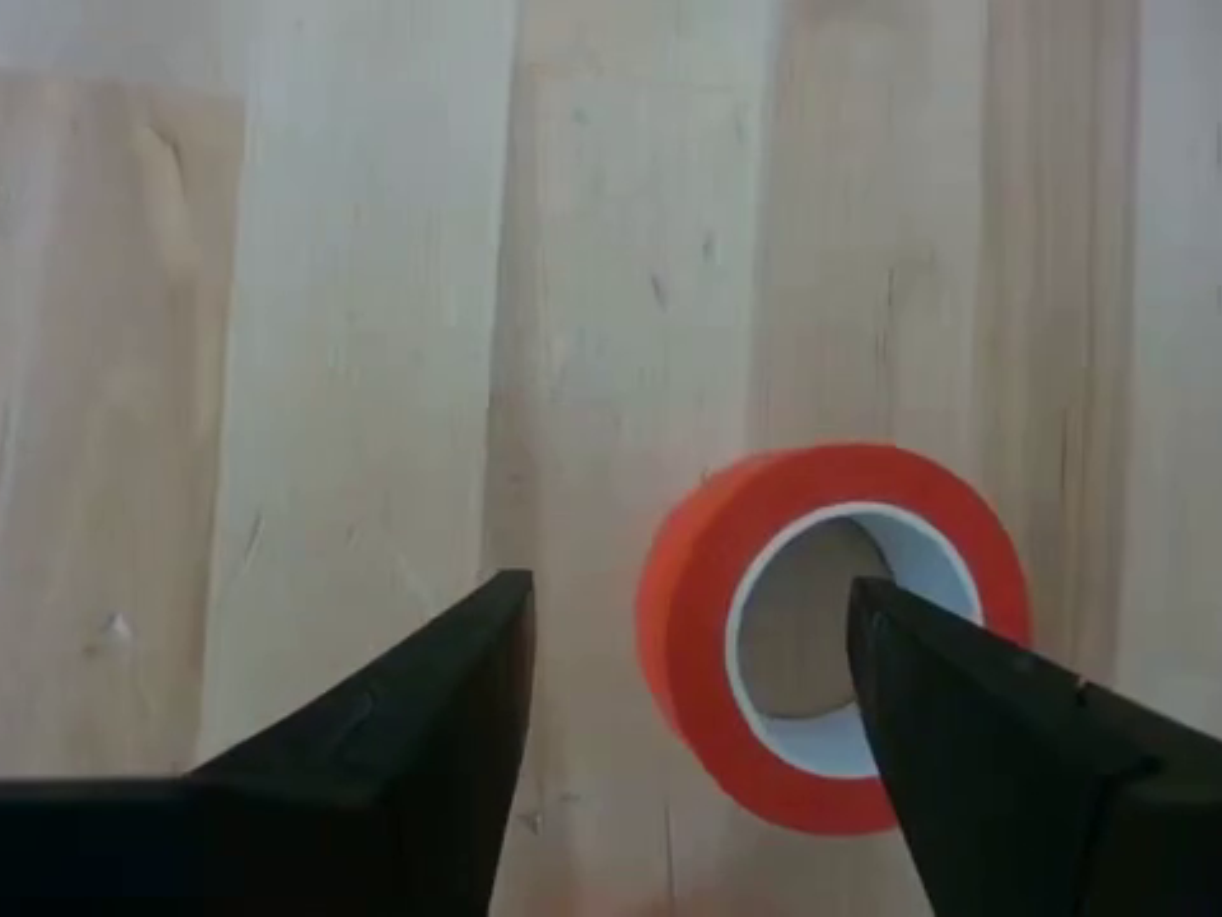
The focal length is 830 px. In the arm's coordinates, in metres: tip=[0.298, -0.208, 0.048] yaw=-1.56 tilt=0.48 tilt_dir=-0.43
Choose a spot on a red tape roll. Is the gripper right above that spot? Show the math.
Red tape roll: at (790, 785)
Spot straight below the gripper: (604, 585)
Gap right in the picture ≈ 0.028 m
Gap up in the picture ≈ -0.033 m
Picture right, in the arm's axes = (cos(yaw), sin(yaw)) = (cos(-1.56), sin(-1.56)) = (0.011, -1.000)
Picture up, in the arm's axes = (-sin(yaw), cos(yaw)) = (1.000, 0.011)
Move = gap right × picture right + gap up × picture up = 0.028 × (0.011, -1.000) + (-0.033) × (1.000, 0.011) = (-0.033, -0.028) m
Target = tip + move = (0.298, -0.208) + (-0.033, -0.028) = (0.265, -0.236) m
Length of the move = √((-0.033)² + (-0.028)²) = 0.043 m
Lined up (within 0.02 m)? 0.043 ≥ 0.02, so no
